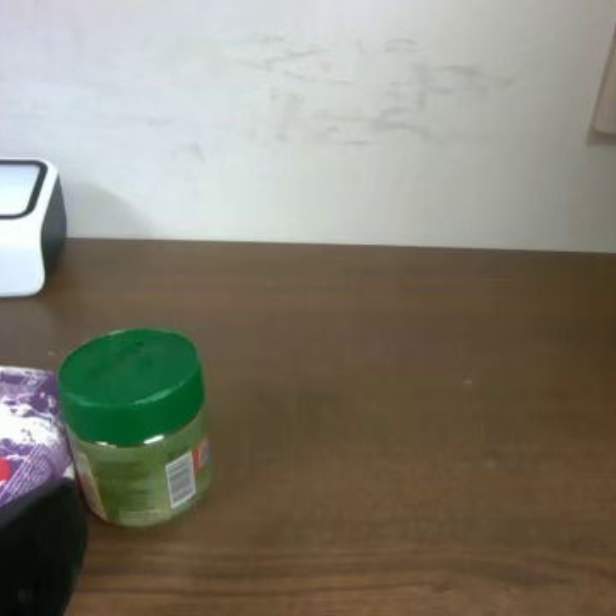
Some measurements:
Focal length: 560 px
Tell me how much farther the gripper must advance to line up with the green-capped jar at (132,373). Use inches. about 6.1 in
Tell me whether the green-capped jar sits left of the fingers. yes
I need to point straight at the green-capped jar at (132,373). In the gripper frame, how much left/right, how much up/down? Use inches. left: 4.3 in, then down: 2.7 in
